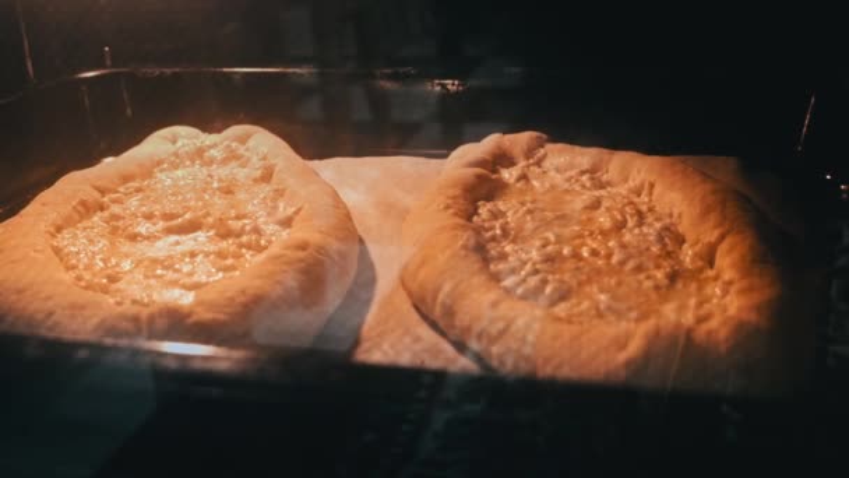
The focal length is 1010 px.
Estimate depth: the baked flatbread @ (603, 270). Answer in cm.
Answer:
Maybe 47.7 centimetres.
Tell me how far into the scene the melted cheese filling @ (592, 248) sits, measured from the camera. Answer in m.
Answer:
The melted cheese filling @ (592, 248) sits about 0.495 metres away.
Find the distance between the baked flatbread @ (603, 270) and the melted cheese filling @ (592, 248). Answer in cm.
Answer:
I get 2.1 centimetres.
